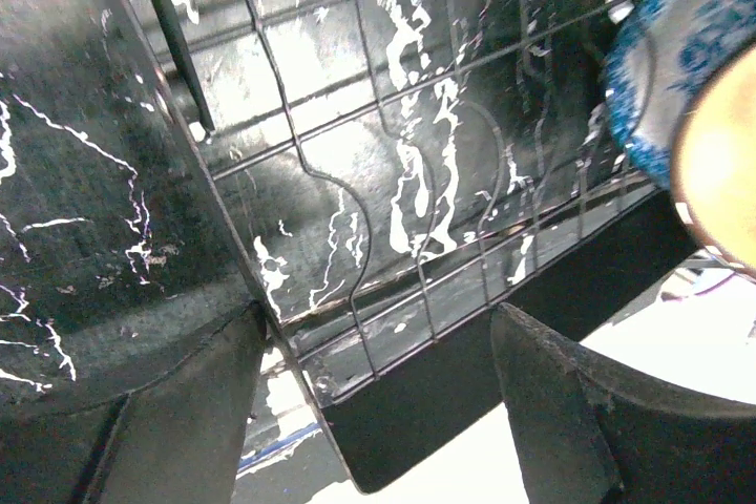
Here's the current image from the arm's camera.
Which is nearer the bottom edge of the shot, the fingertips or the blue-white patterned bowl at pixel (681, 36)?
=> The fingertips are nearer the bottom of the shot than the blue-white patterned bowl at pixel (681, 36).
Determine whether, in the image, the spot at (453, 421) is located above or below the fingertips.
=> In the image, the spot at (453, 421) is below the fingertips.
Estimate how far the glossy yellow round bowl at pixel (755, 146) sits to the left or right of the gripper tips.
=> Maybe 5.1 inches right.
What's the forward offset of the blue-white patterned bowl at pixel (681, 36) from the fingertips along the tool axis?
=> 5.9 inches more.
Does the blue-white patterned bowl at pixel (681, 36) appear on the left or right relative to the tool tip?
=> The answer is right.
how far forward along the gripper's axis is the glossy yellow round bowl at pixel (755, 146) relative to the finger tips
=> The glossy yellow round bowl at pixel (755, 146) is 1.8 inches ahead.
